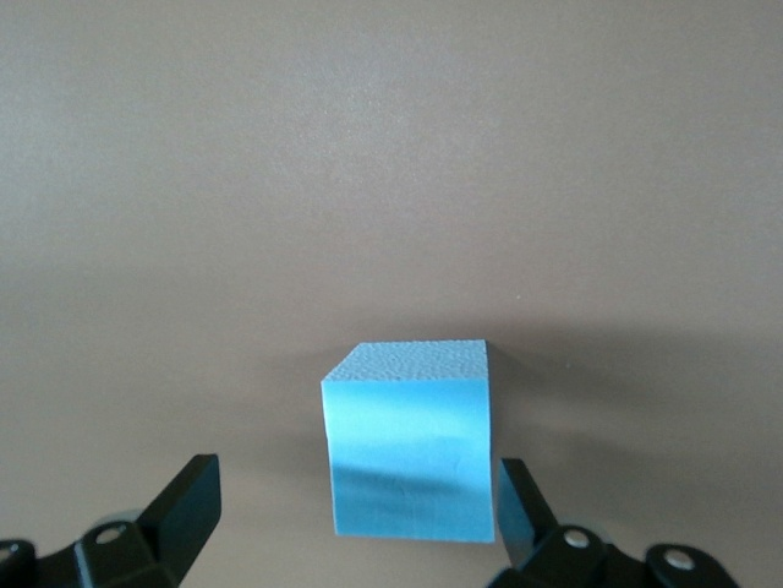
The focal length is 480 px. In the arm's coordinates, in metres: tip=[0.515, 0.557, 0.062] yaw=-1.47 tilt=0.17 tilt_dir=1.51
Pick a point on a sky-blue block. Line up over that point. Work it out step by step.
Sky-blue block: pixel (406, 404)
Spot straight below the gripper: (363, 468)
Offset right in the picture ≈ 0.016 m
Offset up in the picture ≈ 0.025 m
Picture right, in the arm's axes = (cos(yaw), sin(yaw)) = (cos(-1.47), sin(-1.47)) = (0.101, -0.995)
Picture up, in the arm's axes = (-sin(yaw), cos(yaw)) = (0.995, 0.101)
Move = offset right * picture right + offset up * picture up = 0.016 * (0.101, -0.995) + 0.025 * (0.995, 0.101) = (0.026, -0.013) m
Target = tip + move = (0.515, 0.557) + (0.026, -0.013) = (0.541, 0.544) m
Distance to move = sqrt(0.026^2 + (-0.013)^2) = 0.029 m
Lined up before moving (within 0.02 m)? 0.029 >= 0.02, so no
